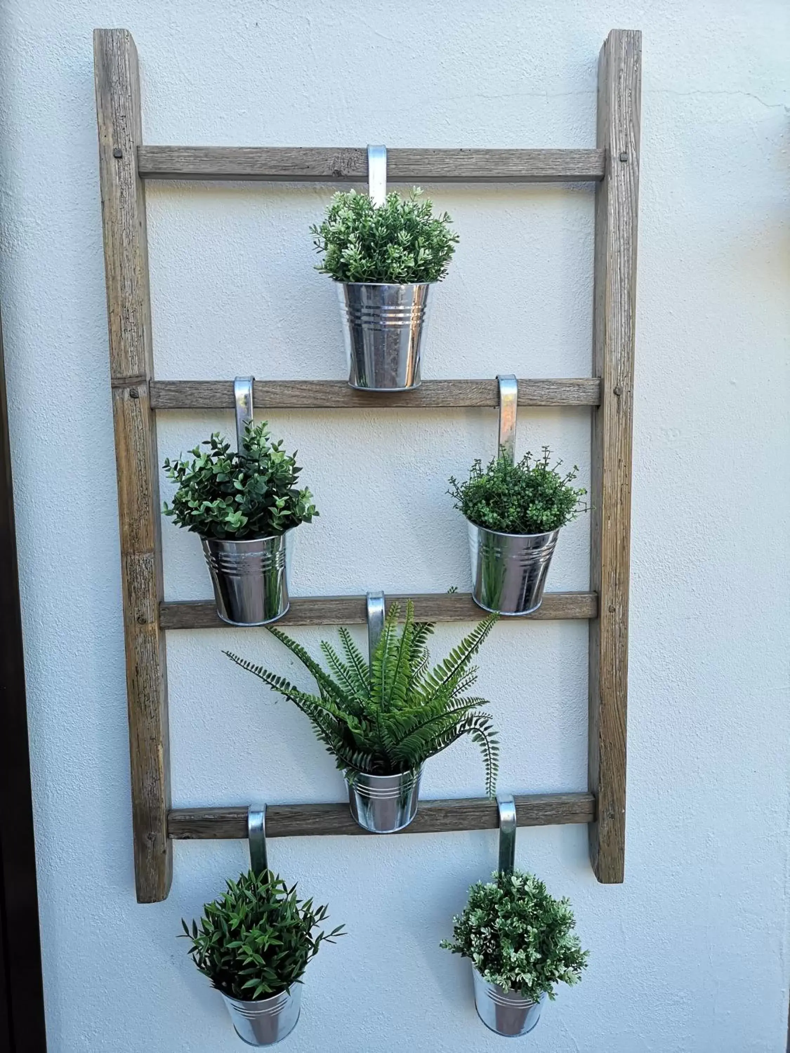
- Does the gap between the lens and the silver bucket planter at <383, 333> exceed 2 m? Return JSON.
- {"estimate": false}
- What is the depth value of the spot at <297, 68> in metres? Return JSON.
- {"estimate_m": 1.52}
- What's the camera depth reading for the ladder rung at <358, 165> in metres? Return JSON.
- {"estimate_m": 1.50}
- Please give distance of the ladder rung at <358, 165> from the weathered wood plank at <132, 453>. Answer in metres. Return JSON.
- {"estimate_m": 0.41}
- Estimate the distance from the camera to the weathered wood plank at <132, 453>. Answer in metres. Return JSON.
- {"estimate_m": 1.52}
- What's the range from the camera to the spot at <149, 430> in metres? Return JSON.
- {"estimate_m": 1.52}
